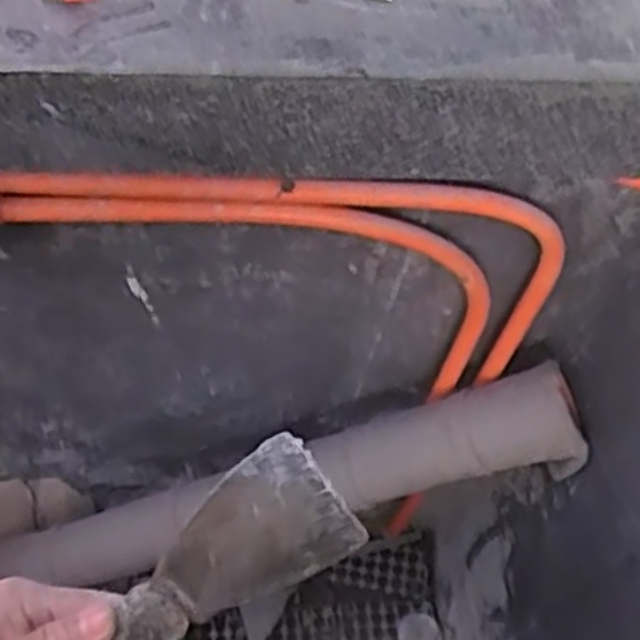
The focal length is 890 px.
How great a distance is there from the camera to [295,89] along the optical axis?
23.10 inches

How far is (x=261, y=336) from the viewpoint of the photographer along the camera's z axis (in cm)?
103.7

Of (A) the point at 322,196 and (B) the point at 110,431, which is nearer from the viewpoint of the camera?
(A) the point at 322,196

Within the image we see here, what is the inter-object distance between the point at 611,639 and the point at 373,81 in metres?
0.647

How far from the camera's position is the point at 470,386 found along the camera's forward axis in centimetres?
104.9

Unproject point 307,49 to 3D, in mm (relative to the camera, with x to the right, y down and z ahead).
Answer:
(-8, -182, 593)

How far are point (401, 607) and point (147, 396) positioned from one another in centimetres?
70.9

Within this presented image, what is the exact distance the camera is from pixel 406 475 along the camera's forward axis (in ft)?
3.382

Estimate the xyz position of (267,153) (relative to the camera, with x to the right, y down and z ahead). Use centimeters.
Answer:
(-3.8, -12.1, 64.3)

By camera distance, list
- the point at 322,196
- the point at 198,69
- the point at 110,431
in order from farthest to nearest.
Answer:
the point at 110,431, the point at 322,196, the point at 198,69

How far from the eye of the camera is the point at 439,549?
61.96 inches

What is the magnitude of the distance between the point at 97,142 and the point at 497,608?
951mm

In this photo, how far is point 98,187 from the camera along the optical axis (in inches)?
27.38

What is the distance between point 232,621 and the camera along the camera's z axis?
1510mm

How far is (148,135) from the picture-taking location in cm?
62.0

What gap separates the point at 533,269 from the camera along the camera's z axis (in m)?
0.879

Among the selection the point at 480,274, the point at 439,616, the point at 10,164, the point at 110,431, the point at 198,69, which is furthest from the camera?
the point at 439,616

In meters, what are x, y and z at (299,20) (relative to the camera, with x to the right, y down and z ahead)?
(-0.014, -0.206, 0.606)

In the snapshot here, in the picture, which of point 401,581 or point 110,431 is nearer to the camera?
point 110,431

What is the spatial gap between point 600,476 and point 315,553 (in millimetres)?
607

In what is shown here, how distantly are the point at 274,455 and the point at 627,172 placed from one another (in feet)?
1.410

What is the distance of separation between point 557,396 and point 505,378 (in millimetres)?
64
